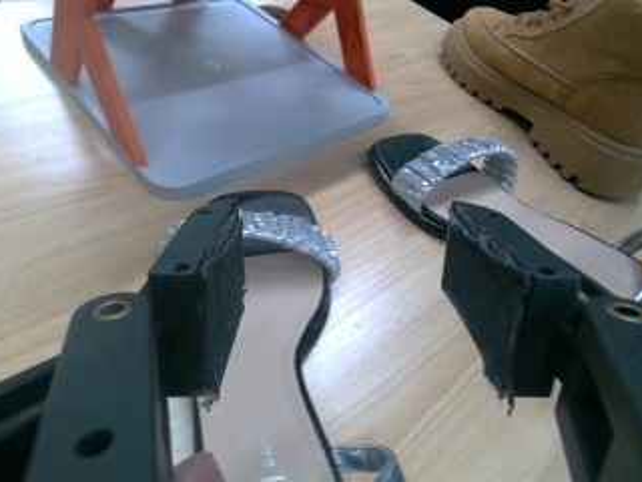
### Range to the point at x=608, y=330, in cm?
The depth is 6.7 cm.

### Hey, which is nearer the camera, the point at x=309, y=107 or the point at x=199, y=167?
The point at x=199, y=167.

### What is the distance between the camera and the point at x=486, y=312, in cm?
Close to 9.3 cm.

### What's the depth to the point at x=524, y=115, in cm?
It's roughly 43.7 cm from the lens.

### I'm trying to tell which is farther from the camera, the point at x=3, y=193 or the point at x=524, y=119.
The point at x=524, y=119 is more distant.

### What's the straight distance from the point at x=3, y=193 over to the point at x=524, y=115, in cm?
The distance is about 44.6 cm.

